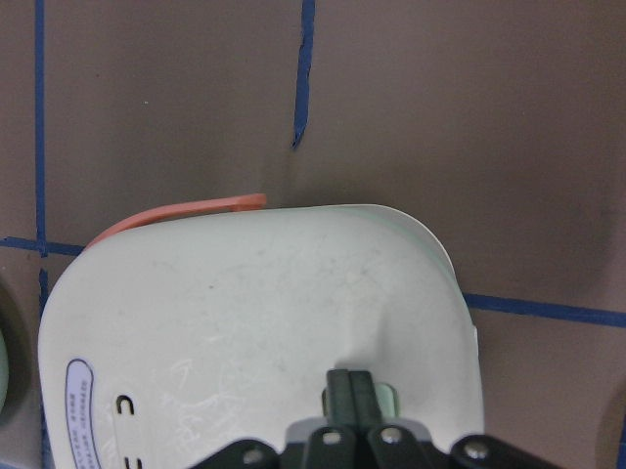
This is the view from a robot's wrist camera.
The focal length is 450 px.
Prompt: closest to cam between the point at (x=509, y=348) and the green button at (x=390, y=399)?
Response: the green button at (x=390, y=399)

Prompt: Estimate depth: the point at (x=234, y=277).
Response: 16.6 centimetres

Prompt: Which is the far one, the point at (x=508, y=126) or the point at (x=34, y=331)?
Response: the point at (x=34, y=331)

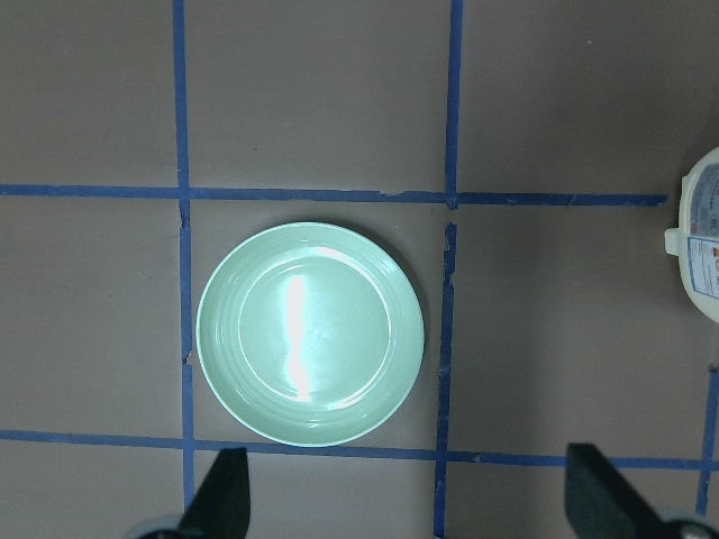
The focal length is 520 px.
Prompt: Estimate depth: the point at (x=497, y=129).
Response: 45.7 centimetres

